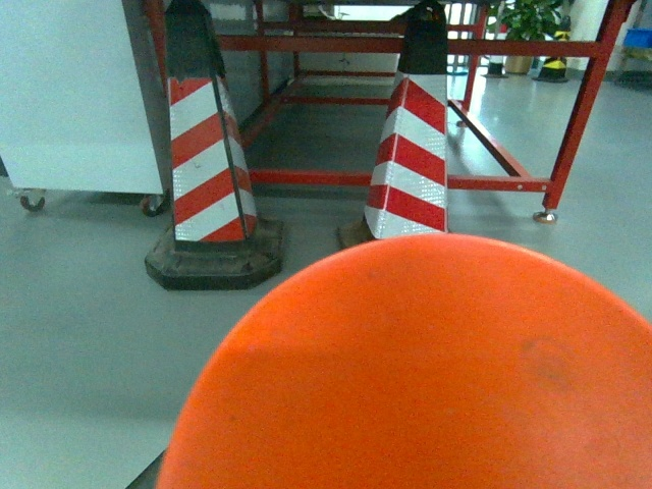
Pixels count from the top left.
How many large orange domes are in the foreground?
There is one large orange dome in the foreground.
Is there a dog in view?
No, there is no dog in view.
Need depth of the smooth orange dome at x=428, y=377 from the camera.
about 69 mm
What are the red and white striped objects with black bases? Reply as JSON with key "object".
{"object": "traffic cones"}
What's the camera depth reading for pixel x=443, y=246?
about 88 mm
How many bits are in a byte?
Eight bits
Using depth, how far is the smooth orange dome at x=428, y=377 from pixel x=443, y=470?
about 14 mm
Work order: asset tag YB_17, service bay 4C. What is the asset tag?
YB_17
